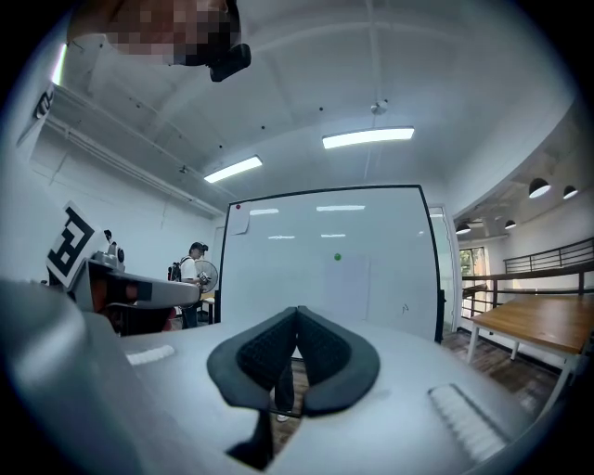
Operator: When you look at this picture and think about how far things are from the camera, which would you say is nearer, pixel (x=239, y=173) or pixel (x=369, y=152)?
Robot: pixel (x=369, y=152)
Operator: Tell me which of pixel (x=196, y=166) and pixel (x=401, y=294) sits nearer to the lens.
Robot: pixel (x=401, y=294)
Operator: What depth does the camera see pixel (x=219, y=225) at?
Robot: 3.63 metres
Operator: How far into the scene is pixel (x=200, y=169), counting from the camera?
Robot: 2.96 metres
Operator: Along the viewing direction, how far away is pixel (x=259, y=186)?
Robot: 3.55 metres
